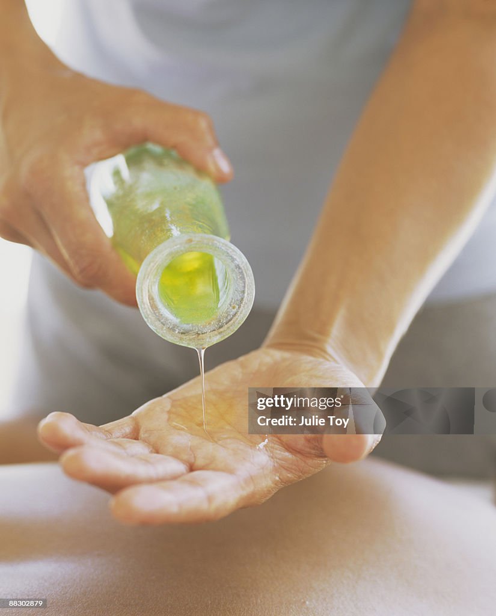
**Question:** What's the grasp width for the bottle neck? A rough figure will do.
**Answer:** Somewhere near 0.04 metres.

**Question:** How far back from the lens is the bottle neck? A rough figure will do.
**Answer:** Its depth is about 0.41 metres.

